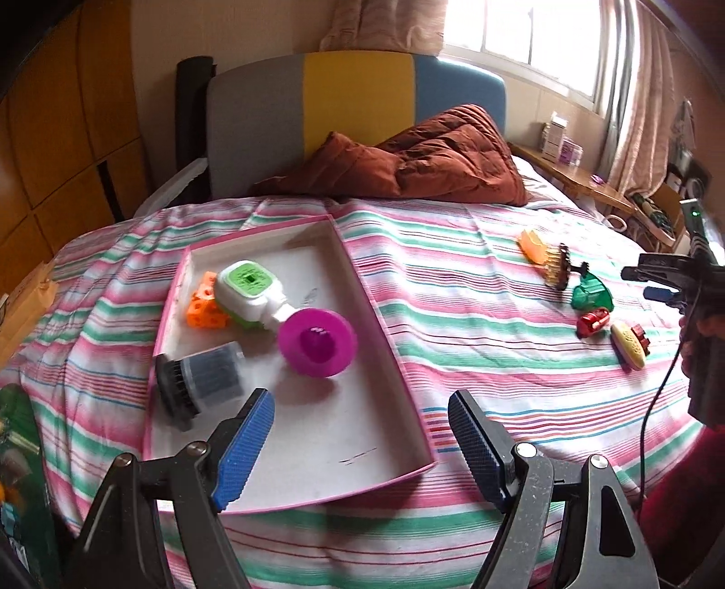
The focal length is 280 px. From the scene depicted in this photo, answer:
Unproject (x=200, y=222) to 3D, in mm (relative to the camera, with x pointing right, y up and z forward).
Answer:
(-267, 157, 391)

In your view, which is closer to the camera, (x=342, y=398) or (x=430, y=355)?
(x=342, y=398)

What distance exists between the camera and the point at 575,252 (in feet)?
1.242

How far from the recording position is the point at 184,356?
21.7cm

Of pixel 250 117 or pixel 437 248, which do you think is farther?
pixel 250 117

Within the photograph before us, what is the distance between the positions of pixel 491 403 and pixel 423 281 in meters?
0.151

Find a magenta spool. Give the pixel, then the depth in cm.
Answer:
[316, 342], 20.1 cm

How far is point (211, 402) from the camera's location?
0.559 feet

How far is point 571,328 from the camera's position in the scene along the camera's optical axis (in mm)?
259

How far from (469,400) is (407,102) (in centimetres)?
98.3

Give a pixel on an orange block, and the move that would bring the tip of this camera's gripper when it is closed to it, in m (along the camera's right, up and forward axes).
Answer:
(204,308), offset (-0.142, 0.042, 0.097)

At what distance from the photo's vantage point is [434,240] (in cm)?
35.5

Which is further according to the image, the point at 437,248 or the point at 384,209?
the point at 384,209

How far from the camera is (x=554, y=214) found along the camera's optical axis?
47.8cm

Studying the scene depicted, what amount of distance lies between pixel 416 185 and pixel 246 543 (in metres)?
0.491

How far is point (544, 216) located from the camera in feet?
1.481

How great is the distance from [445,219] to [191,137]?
3.373 ft

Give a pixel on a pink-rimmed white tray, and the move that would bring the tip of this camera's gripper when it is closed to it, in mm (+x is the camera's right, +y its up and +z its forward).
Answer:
(370, 355), offset (9, 3, 93)

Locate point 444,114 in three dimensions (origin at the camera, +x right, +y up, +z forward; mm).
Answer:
(226, 536, 570)

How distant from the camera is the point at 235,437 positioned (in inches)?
3.10

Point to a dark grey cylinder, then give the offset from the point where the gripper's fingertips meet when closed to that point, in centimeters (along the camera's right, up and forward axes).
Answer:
(204, 385), offset (-10.7, -1.3, 3.6)
